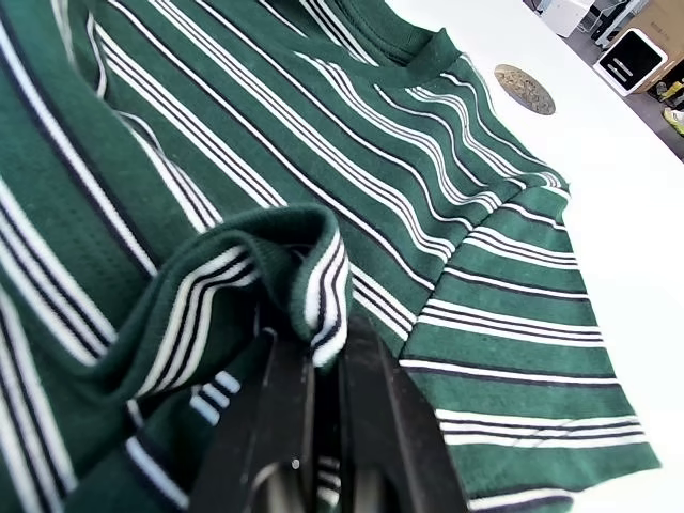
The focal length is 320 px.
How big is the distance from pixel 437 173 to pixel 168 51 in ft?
0.466

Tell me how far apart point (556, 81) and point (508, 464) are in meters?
0.364

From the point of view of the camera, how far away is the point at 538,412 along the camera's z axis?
0.123 meters

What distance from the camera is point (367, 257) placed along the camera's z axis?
12.5 cm

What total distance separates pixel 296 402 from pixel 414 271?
0.081 m

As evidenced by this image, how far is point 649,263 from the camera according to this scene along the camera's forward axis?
213 millimetres

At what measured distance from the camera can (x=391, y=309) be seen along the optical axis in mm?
115

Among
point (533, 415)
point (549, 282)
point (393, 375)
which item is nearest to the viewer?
point (393, 375)

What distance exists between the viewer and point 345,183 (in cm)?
14.7

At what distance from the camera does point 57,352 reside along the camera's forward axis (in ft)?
0.277

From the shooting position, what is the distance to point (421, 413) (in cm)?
6.2

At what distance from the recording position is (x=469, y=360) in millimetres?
120

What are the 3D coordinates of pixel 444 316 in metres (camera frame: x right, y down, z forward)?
(0.040, 0.014, 0.124)

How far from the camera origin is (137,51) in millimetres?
144

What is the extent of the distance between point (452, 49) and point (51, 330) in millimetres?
269

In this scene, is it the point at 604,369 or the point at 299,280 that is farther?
the point at 604,369

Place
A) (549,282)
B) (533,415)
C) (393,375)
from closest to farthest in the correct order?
(393,375), (533,415), (549,282)

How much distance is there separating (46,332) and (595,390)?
19.7 centimetres

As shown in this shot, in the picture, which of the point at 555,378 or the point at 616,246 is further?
the point at 616,246

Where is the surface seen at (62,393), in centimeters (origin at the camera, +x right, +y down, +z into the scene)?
(-7.1, 2.9, 8.3)

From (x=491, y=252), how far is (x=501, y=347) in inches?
1.85

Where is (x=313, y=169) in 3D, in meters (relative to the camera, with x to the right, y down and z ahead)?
(-0.011, -0.050, 0.145)
